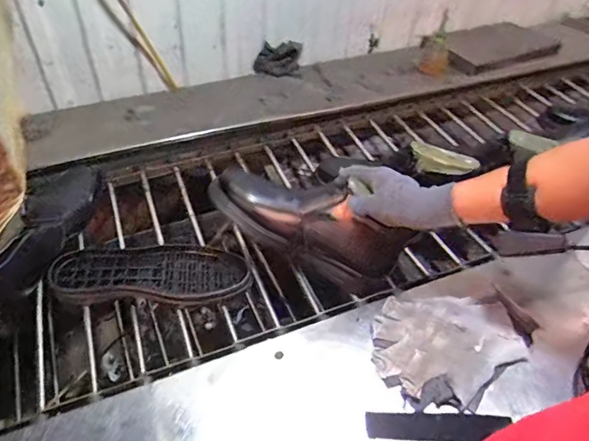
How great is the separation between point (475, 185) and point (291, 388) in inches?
13.27

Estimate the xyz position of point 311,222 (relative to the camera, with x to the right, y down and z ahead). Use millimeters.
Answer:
(25, 3, 683)

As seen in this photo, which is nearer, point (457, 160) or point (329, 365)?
point (329, 365)

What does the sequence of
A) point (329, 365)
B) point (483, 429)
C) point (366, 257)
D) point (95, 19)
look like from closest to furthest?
point (483, 429), point (329, 365), point (366, 257), point (95, 19)

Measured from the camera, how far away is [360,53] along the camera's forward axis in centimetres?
119.0

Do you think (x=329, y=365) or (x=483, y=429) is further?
(x=329, y=365)

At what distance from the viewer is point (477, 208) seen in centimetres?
57.1

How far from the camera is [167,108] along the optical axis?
1020 millimetres

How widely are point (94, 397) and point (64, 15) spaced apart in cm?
73.0

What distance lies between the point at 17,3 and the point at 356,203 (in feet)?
2.420

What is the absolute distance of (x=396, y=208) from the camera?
2.093 ft

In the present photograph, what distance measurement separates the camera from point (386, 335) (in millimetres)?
621

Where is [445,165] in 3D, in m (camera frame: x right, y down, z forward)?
(0.242, -0.089, 0.755)

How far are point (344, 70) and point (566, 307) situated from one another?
713 millimetres

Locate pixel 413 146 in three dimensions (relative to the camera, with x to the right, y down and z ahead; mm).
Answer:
(194, -121, 762)

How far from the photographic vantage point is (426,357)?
1.954 ft

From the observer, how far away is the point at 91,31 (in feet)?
3.058

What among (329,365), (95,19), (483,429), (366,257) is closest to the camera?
(483,429)

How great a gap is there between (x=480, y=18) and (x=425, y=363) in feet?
4.998

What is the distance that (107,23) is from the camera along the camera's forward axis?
3.059 ft

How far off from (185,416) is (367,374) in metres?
0.231

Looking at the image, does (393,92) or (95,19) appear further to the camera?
(393,92)

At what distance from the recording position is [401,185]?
0.642 metres
